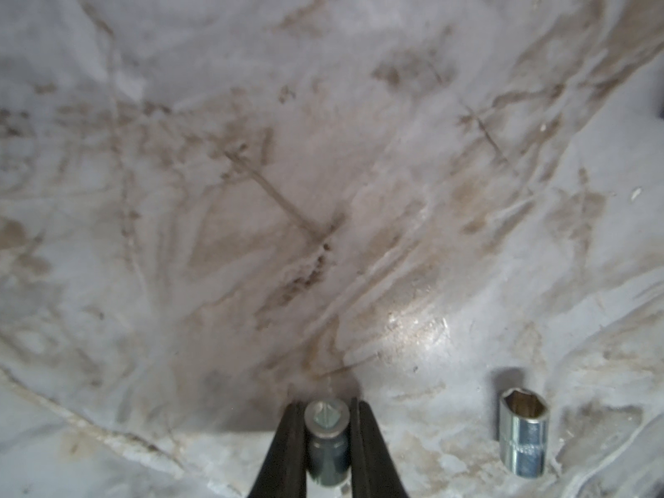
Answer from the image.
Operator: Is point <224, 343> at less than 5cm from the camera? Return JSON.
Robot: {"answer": false}
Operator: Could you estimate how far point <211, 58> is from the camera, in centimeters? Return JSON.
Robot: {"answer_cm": 6.6}
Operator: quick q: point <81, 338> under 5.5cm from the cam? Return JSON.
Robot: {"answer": false}
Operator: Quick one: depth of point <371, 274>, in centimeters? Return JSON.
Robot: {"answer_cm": 8.2}
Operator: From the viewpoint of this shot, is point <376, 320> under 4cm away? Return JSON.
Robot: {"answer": false}
